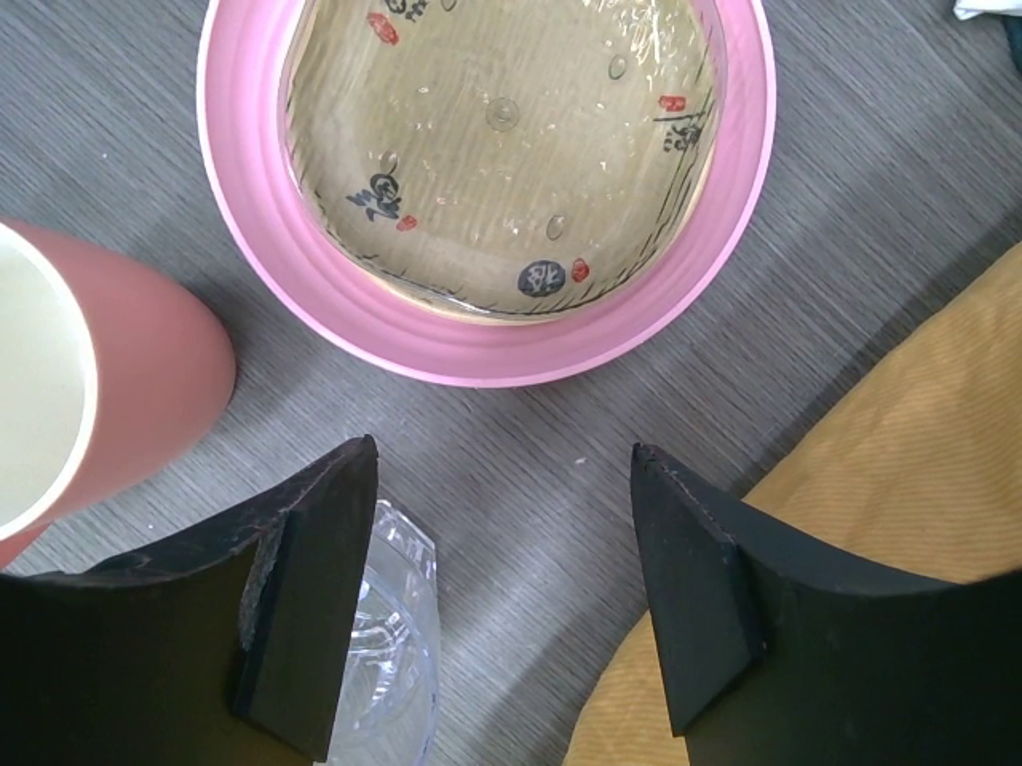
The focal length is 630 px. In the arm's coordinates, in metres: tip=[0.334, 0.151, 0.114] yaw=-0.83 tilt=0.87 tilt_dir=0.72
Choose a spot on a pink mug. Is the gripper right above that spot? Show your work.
Pink mug: pixel (115, 359)
Where the gripper would land: (501, 427)
Offset right in the picture ≈ -0.093 m
Offset up in the picture ≈ 0.023 m
Picture right, in the arm's axes = (cos(yaw), sin(yaw)) = (cos(-0.83), sin(-0.83)) = (0.675, -0.738)
Picture up, in the arm's axes = (-sin(yaw), cos(yaw)) = (0.738, 0.675)
Move = offset right × picture right + offset up × picture up = -0.093 × (0.675, -0.738) + 0.023 × (0.738, 0.675) = (-0.046, 0.084) m
New position = tip + move = (0.334, 0.151) + (-0.046, 0.084) = (0.288, 0.235) m
Length of the move = √((-0.046)² + 0.084²) = 0.096 m
Lined up (within 0.02 m)? 0.096 ≥ 0.02, so no
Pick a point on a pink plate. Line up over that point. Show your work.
Pink plate: pixel (420, 343)
Where the gripper would land: (501, 427)
Offset right in the picture ≈ -0.028 m
Offset up in the picture ≈ 0.031 m
Picture right, in the arm's axes = (cos(yaw), sin(yaw)) = (cos(-0.83), sin(-0.83)) = (0.675, -0.738)
Picture up, in the arm's axes = (-sin(yaw), cos(yaw)) = (0.738, 0.675)
Move = offset right × picture right + offset up × picture up = -0.028 × (0.675, -0.738) + 0.031 × (0.738, 0.675) = (0.004, 0.042) m
New position = tip + move = (0.334, 0.151) + (0.004, 0.042) = (0.338, 0.193) m
Length of the move = √(0.004² + 0.042²) = 0.042 m
Already lined up (within 0.02 m)? 0.042 ≥ 0.02, so no
